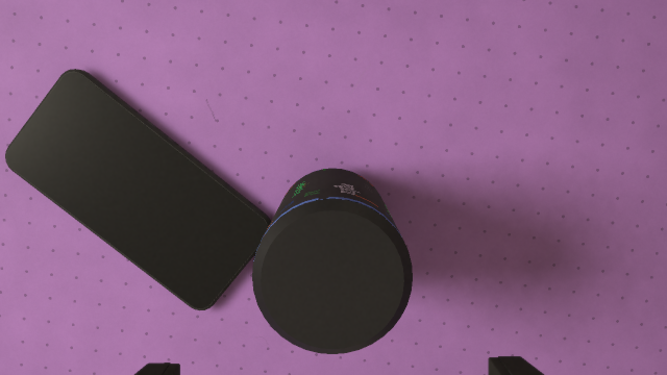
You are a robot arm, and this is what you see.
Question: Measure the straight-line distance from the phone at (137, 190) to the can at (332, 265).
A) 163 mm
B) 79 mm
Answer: A

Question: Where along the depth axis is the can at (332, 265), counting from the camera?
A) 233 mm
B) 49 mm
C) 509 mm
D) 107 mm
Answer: A

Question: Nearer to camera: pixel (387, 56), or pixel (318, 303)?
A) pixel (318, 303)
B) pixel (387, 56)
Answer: A

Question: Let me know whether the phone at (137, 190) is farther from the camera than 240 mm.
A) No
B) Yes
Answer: B

